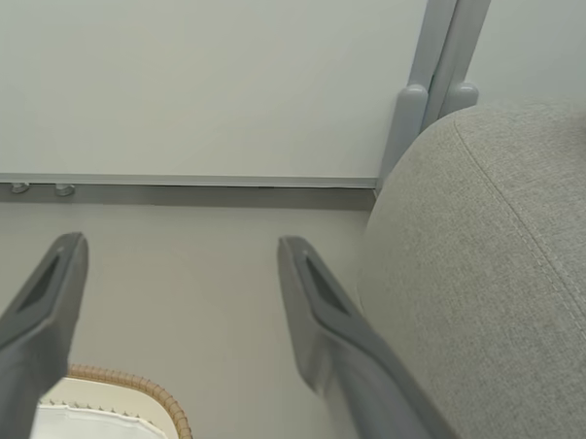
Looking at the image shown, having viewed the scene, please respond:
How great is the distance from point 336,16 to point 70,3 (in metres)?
0.370

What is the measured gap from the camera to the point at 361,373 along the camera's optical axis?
0.079 meters

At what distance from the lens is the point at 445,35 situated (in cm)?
72.6

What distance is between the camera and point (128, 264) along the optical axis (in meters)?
0.750

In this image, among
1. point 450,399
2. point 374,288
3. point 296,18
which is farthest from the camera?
point 296,18

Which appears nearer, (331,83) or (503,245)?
(503,245)

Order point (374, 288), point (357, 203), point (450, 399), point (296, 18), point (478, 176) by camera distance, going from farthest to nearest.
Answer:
point (357, 203)
point (296, 18)
point (374, 288)
point (478, 176)
point (450, 399)

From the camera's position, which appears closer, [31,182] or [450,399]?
[450,399]

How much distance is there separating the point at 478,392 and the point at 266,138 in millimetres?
549

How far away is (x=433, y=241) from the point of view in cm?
40.6

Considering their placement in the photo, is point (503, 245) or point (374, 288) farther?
point (374, 288)

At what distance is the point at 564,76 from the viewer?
0.777 m

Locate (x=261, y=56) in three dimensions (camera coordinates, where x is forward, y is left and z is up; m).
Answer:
(0.709, 0.046, 0.236)

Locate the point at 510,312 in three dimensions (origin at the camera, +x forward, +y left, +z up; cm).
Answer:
(32.3, -12.8, -5.7)

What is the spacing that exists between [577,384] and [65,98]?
2.366ft

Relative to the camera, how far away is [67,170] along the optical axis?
0.787 metres

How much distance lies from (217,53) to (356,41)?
0.192 m

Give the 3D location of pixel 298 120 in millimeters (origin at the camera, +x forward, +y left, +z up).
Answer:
(776, -7, 154)

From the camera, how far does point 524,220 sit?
35.5cm

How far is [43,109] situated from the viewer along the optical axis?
716 mm

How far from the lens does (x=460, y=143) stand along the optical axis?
1.460 ft

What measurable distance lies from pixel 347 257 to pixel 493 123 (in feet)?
1.302
